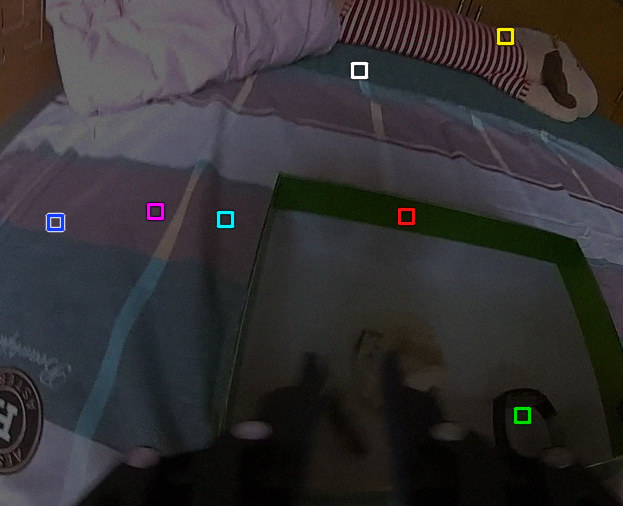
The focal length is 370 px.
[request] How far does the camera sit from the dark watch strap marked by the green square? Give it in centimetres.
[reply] 22.6
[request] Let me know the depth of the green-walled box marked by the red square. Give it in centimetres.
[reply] 27.7
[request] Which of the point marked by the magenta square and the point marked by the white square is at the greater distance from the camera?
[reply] point marked by the white square
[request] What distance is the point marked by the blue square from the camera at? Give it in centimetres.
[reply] 29.1
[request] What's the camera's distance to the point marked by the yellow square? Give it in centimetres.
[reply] 77.2
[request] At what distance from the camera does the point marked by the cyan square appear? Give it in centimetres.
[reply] 32.4
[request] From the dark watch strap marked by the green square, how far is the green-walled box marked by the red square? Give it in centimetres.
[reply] 18.4
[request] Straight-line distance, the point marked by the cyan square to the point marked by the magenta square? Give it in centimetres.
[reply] 6.9
